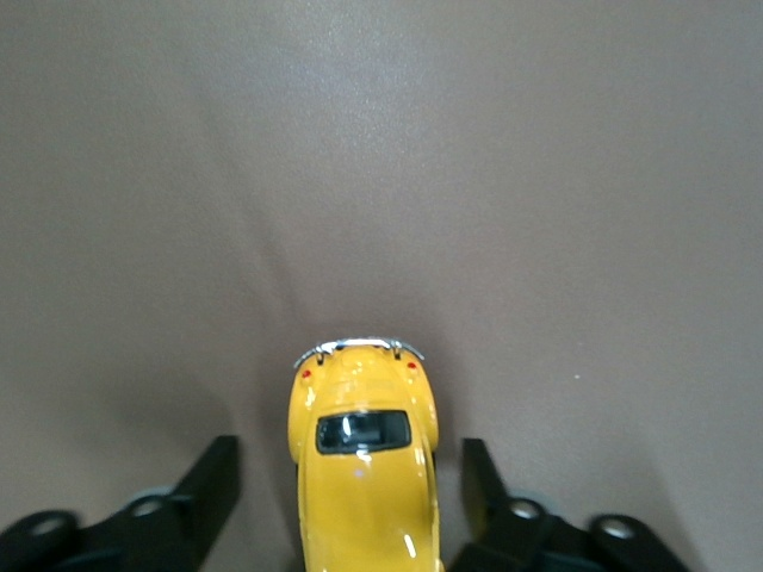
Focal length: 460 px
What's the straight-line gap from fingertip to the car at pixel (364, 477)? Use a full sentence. The car at pixel (364, 477) lies roughly 3.9 centimeters from the fingertips.
